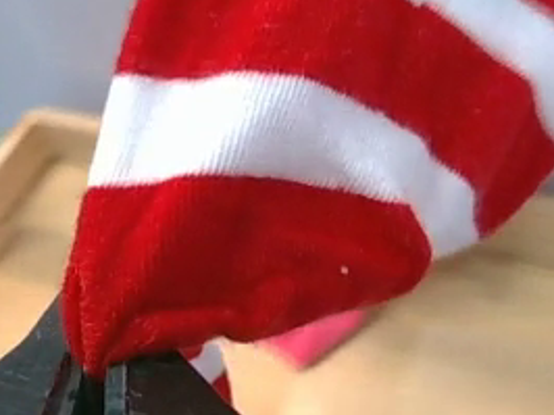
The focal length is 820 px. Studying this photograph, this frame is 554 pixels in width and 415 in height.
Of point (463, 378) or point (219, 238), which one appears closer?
point (219, 238)

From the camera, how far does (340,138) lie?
0.124 m

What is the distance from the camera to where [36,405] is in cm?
8.3

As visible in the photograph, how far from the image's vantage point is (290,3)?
0.391ft

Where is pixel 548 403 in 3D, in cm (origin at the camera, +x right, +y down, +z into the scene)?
(15.2, 11.1, 50.0)

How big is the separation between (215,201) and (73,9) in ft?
1.792

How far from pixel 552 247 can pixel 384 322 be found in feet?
0.377

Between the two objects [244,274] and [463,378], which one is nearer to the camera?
[244,274]

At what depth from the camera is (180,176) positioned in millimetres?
110

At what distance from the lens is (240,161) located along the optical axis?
114mm

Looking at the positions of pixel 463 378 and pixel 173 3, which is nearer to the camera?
pixel 173 3

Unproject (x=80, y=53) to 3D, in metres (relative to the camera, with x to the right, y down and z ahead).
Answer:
(-0.159, -0.125, 0.648)

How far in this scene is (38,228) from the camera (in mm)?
648

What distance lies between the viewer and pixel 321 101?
0.396 feet

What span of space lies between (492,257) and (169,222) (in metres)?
0.490

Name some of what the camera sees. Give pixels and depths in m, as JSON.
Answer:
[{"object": "red-and-white striped sock", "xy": [350, 111], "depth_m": 0.125}]

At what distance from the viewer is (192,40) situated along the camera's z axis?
11.7 cm

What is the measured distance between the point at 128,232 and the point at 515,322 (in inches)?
18.34
